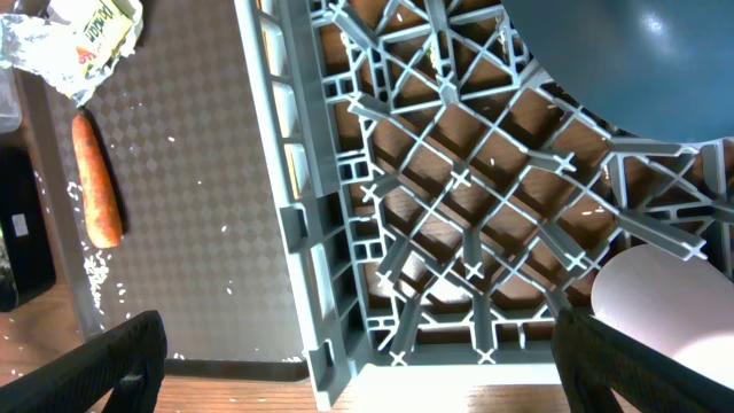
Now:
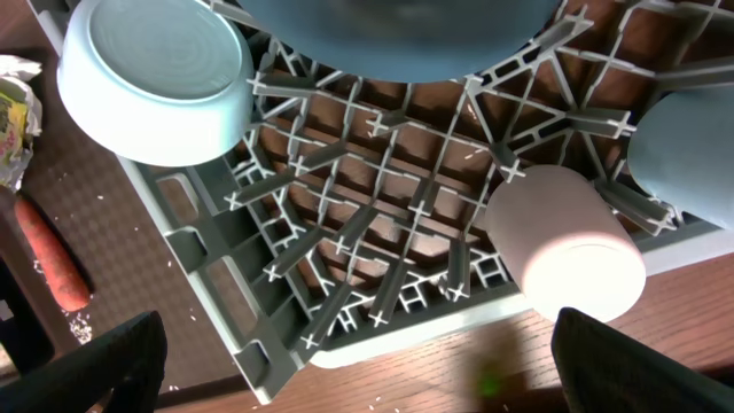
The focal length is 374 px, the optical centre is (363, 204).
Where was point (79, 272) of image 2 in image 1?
[118, 208]
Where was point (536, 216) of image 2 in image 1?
[693, 300]
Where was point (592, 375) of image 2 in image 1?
on the gripper
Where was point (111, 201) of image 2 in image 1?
[182, 146]
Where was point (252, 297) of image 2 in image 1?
[331, 292]
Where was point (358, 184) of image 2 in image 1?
[462, 206]
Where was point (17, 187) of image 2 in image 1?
[82, 102]
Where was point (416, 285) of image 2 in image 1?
[493, 324]
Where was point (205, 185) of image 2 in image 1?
[317, 164]
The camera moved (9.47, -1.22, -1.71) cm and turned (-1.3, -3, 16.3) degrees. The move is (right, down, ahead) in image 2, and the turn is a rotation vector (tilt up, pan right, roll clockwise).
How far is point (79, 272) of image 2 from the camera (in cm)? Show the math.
Match in image 1: (118, 208)
Lens distortion: small
With the camera's turn undone = (118, 208) rotated by (1.3, 3, -16.3) degrees = (155, 263)
Parallax in x = 155 − 79 = 76 px
Pixels from centre = 155 − 363 = -208 px
Depth = (focal length × move right − pixels from centre × move ahead) ÷ parallax = (374 × 9.47 − (-208) × (-1.71)) ÷ 76 = (3541.78 − 355.68) ÷ 76 = 3186.1 ÷ 76 = 41.9 cm
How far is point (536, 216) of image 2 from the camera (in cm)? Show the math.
Match in image 1: (693, 300)
Lens distortion: small
With the camera's turn undone = (693, 300) rotated by (1.3, 3, -16.3) degrees = (742, 192)
Parallax in x = 742 − 536 = 206 px
Pixels from centre = 742 − 363 = 379 px
Depth = (focal length × move right − pixels from centre × move ahead) ÷ parallax = (374 × 9.47 − 379 × (-1.71)) ÷ 206 = (3541.78 − (-648.09)) ÷ 206 = 4189.87 ÷ 206 = 20.3 cm
